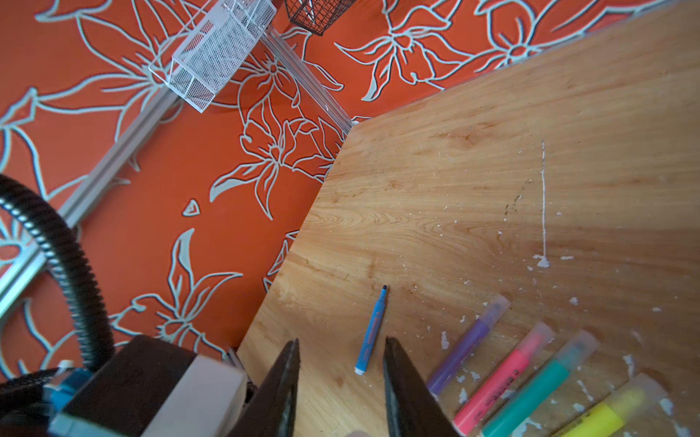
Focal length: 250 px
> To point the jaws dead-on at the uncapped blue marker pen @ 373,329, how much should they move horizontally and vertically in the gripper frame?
right by 5.0 centimeters / down by 22.5 centimeters
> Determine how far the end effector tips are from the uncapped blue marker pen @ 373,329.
about 30.0 centimeters
